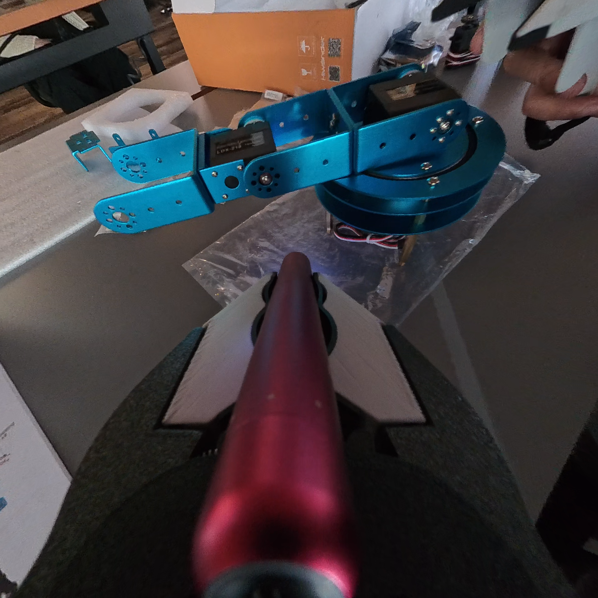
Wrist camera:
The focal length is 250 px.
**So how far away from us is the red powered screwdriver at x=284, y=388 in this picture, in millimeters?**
54 mm

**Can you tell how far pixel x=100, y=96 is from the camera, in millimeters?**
1332 mm

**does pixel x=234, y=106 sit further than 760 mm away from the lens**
no

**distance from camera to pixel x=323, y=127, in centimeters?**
17.5 cm

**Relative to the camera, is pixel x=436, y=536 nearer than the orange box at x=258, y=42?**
yes

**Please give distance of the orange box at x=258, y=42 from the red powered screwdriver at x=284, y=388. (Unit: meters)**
0.465 m

